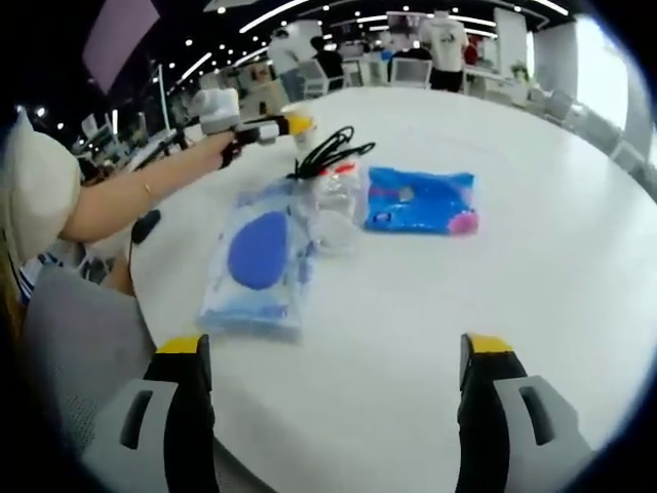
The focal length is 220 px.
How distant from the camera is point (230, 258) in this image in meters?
0.236

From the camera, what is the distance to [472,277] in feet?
0.560

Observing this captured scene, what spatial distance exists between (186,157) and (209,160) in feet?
0.130

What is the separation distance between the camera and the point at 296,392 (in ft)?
0.451

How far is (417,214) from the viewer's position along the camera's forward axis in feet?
0.742

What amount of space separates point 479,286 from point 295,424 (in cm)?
19.4

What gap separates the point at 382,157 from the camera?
13.35 inches

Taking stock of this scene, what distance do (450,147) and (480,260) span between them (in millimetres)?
257

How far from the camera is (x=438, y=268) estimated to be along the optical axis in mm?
187

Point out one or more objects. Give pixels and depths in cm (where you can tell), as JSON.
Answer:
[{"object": "blue packet", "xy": [422, 200], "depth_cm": 23.2}, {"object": "crumpled clear wrapper", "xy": [332, 211]}, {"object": "cup", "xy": [299, 119], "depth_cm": 31.5}, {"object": "black cable", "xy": [329, 148]}]

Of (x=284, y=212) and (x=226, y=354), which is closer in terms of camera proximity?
(x=226, y=354)

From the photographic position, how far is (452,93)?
2.182ft

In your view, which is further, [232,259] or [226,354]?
[232,259]

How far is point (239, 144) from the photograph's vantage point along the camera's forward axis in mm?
296

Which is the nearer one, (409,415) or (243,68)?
(409,415)

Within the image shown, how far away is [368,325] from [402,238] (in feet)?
0.323

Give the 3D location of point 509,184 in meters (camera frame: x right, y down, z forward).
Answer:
(0.269, -0.089, 0.242)

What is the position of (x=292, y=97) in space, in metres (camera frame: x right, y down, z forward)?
(-0.664, -2.359, 2.921)
